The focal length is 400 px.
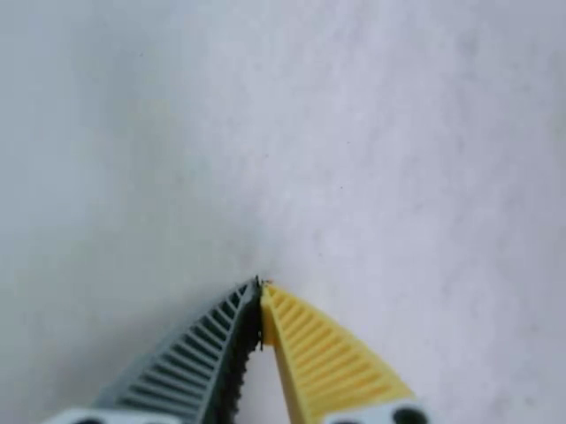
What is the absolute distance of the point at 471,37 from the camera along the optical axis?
0.511 ft

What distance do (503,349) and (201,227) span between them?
0.370ft

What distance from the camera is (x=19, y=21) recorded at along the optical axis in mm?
176

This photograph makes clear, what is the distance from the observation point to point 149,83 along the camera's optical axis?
164 mm

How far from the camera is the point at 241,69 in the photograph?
162 mm

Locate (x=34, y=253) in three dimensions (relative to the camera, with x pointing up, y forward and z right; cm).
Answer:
(-1.6, 15.4, -9.6)

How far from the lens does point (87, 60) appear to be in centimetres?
16.9

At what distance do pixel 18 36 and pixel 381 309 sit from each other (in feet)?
0.625

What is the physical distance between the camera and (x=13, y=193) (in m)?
0.160

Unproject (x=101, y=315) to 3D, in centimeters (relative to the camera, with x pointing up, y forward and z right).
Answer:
(-3.8, 14.7, -6.7)

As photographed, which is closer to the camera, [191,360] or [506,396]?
[191,360]

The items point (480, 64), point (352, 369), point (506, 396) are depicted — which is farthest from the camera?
point (480, 64)

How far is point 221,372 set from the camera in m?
0.090

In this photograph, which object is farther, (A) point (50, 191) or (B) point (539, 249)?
(A) point (50, 191)

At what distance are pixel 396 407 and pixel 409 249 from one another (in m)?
0.075

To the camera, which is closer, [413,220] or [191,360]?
[191,360]

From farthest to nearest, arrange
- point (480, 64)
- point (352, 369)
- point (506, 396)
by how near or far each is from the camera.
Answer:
point (480, 64) → point (506, 396) → point (352, 369)

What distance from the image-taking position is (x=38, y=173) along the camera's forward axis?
0.526 ft

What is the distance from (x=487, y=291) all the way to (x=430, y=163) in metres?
0.049

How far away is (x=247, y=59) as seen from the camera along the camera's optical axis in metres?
0.162

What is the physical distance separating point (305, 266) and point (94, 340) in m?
0.081

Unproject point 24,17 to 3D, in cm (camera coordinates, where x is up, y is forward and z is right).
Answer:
(8.7, 17.6, -11.5)

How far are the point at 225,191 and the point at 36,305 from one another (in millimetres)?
82
